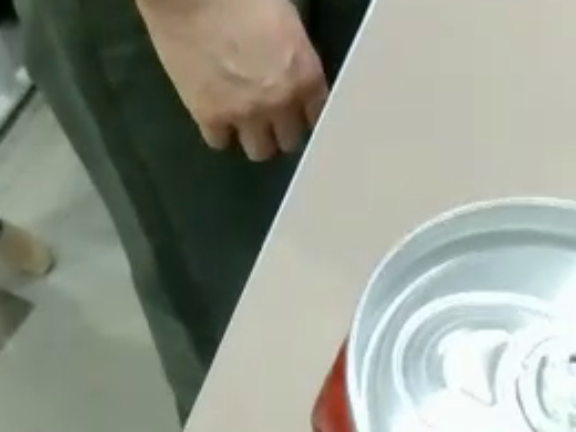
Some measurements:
<question>camera to the surface at 568,76 distance pls
(in m)</question>
<answer>around 0.304 metres</answer>
<question>Is the red can at 561,422 more in the foreground than the surface at 360,89?</question>
<answer>yes</answer>
<question>in the picture how much farther away the surface at 235,397 is than the surface at 433,326
(in m)</question>
<answer>around 0.129 metres</answer>
<question>Can you measure the red can at 561,422 to the surface at 433,326? (in m)</question>
<answer>around 0.019 metres</answer>
<question>What is the Euclidean distance between the surface at 568,76 and the surface at 235,397? (in m)</question>
<answer>around 0.185 metres</answer>
<question>depth from camera for the surface at 109,278
(in m)</question>
<answer>around 1.423 metres</answer>
<question>Need depth of the surface at 302,235 from the camera. (in m)</question>
<answer>around 0.260 metres</answer>
